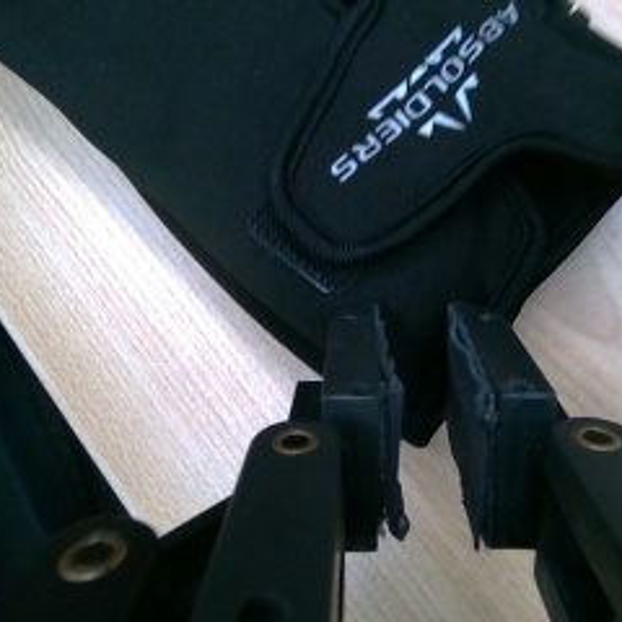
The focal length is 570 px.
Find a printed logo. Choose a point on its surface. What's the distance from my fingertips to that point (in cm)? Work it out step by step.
Where the fingertips would meet: pixel (411, 343), depth ≈ 11.2 cm
Printed logo: pixel (426, 104), depth ≈ 10.9 cm
Forward = object depth - fingertip depth = 10.9 - 11.2 = -0.3 cm
Right of the fingertips ≈ 0.3 cm
Down from the fingertips ≈ -4.6 cm
Total distance = √(forward² + right² + down²) = √((-0.3)² + 0.3² + (-4.6)²) = 4.6 cm
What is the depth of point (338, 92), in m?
0.114
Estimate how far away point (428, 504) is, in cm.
12.9
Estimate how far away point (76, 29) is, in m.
0.133
